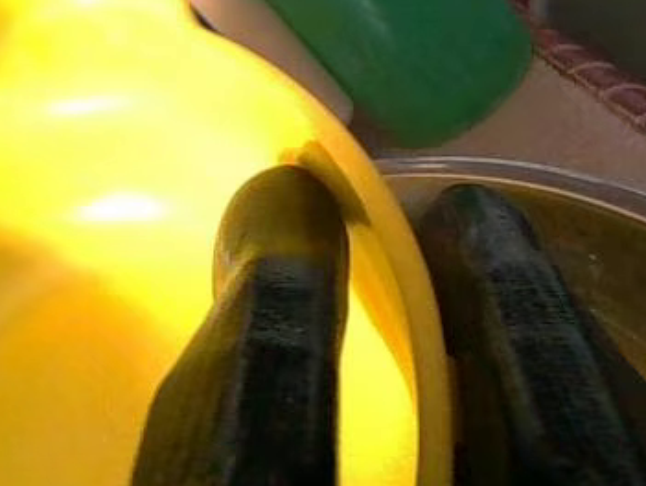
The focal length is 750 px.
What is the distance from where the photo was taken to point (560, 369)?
0.212 ft

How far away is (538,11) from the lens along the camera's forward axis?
0.287 meters

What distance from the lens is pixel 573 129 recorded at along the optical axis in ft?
0.674

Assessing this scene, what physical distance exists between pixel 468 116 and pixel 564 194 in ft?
0.368

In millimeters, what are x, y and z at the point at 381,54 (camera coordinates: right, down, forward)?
(18, -59, 225)

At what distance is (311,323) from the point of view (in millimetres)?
69

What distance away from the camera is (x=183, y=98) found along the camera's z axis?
0.117m

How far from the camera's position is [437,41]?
0.734 feet

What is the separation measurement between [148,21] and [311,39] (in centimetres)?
12.5

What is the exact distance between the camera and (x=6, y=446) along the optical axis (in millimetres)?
140

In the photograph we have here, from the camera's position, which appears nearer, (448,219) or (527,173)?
(448,219)

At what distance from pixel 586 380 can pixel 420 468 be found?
16 mm

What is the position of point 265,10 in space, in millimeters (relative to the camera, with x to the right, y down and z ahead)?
(-18, -72, 222)

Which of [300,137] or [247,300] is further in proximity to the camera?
[300,137]

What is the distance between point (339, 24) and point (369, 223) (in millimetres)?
153

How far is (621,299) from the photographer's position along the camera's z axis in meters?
0.131

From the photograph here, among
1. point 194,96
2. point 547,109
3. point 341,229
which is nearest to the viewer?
point 341,229

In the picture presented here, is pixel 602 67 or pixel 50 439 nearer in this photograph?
pixel 50 439

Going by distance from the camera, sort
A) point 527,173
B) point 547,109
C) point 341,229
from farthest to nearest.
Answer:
point 547,109 → point 527,173 → point 341,229

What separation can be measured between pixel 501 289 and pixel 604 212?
0.199ft

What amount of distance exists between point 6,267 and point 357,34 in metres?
0.127

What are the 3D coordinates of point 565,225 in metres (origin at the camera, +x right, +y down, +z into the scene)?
(0.043, -0.003, 0.130)

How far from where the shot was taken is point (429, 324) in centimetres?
7.3
